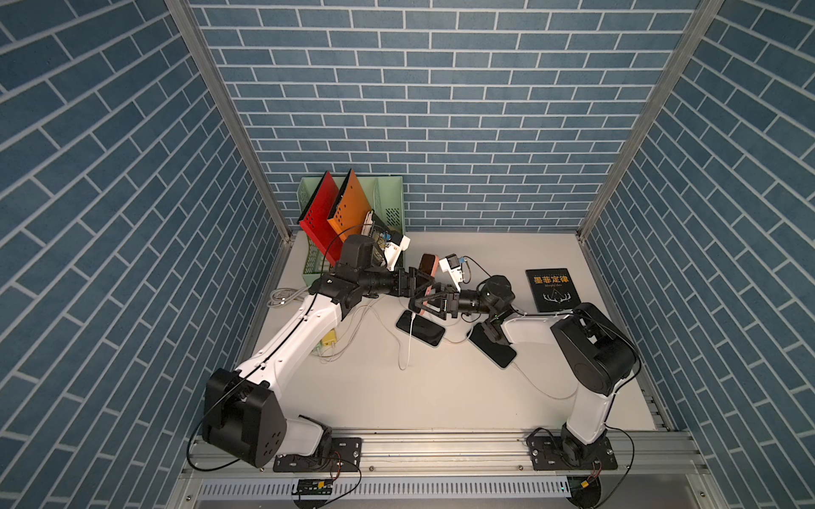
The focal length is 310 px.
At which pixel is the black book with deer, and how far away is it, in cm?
(552, 289), 105.5 cm
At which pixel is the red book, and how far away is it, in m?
(324, 205), 0.878 m
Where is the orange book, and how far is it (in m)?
(351, 207), 0.903 m
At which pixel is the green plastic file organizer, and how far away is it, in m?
(386, 197), 1.075 m
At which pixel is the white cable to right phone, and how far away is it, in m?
(512, 362), 0.898 m
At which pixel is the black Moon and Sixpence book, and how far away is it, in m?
(380, 231), 0.999 m
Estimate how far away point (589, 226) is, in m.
1.244
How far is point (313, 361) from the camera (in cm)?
90.1
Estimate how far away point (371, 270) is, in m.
0.670
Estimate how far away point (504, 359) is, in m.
0.900
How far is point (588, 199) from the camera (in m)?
1.158
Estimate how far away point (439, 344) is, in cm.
93.5
